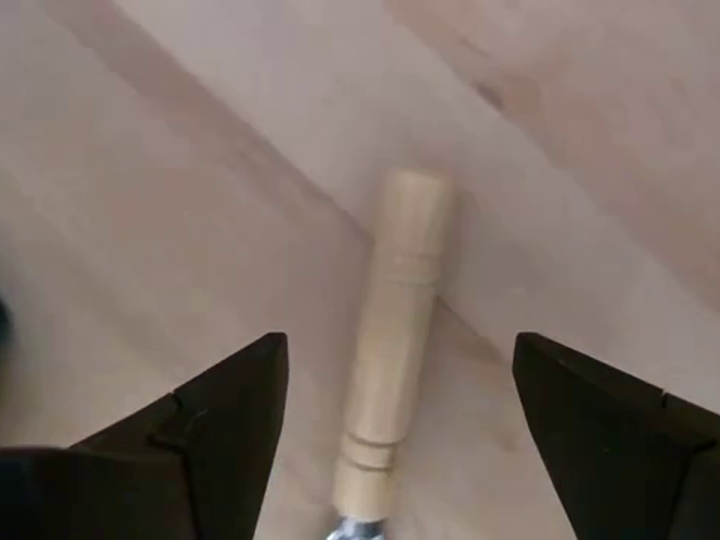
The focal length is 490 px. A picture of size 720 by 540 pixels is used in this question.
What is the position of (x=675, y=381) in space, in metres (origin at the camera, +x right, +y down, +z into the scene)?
(0.086, 0.030, 0.130)

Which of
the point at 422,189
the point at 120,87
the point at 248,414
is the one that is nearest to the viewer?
the point at 248,414

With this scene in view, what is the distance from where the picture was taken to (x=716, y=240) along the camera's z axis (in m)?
0.125

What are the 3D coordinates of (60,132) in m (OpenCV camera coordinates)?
(-0.086, -0.039, 0.139)

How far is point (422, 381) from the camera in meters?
0.137

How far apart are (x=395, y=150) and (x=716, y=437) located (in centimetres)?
9.5

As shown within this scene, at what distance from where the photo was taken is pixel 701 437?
6.0 cm

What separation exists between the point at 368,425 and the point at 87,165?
10.7 centimetres

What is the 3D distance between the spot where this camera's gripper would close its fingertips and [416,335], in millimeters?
13

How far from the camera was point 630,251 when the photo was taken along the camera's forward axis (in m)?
0.128

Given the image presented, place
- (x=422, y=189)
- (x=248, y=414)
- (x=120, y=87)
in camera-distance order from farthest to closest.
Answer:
(x=120, y=87)
(x=422, y=189)
(x=248, y=414)

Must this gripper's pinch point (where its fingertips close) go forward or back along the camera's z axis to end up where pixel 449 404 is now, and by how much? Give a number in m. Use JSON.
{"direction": "forward", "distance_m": 0.028}

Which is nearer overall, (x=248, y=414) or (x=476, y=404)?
(x=248, y=414)

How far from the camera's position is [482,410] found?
136 mm

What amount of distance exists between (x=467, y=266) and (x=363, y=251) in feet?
0.093

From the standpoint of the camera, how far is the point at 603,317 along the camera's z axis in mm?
130

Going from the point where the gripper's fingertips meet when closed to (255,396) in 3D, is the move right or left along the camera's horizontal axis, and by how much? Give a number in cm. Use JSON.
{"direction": "left", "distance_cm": 2.8}

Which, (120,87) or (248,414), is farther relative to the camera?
(120,87)

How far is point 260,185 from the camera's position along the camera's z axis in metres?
0.135

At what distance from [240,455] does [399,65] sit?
102 mm

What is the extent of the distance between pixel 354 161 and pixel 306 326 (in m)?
0.048

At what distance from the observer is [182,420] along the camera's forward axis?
2.64 inches

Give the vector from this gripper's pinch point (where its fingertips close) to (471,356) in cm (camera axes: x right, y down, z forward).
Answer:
(2.1, 0.4, 2.5)

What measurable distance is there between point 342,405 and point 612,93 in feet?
0.363

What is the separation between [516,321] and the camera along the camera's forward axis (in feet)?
0.434

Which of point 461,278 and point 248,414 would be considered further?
point 461,278

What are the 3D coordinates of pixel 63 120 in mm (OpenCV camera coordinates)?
(-85, -43, 138)
